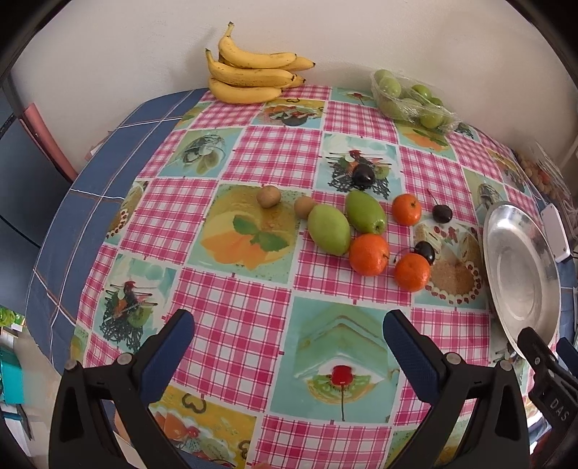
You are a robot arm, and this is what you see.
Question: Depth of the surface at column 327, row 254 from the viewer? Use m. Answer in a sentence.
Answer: The depth of the surface at column 327, row 254 is 0.226 meters.

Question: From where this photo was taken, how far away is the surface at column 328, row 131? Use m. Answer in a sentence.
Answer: From the viewpoint of this photo, the surface at column 328, row 131 is 0.311 meters away.

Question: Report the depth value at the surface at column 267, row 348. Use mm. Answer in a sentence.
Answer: The surface at column 267, row 348 lies at roughly 188 millimeters from the camera.

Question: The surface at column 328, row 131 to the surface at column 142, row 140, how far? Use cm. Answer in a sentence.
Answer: distance from the surface at column 328, row 131 to the surface at column 142, row 140 is roughly 38.7 centimeters

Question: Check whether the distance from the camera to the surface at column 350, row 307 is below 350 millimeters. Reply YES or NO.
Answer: YES

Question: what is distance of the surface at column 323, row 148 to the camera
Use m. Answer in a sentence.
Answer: The surface at column 323, row 148 is at a depth of 0.297 meters.

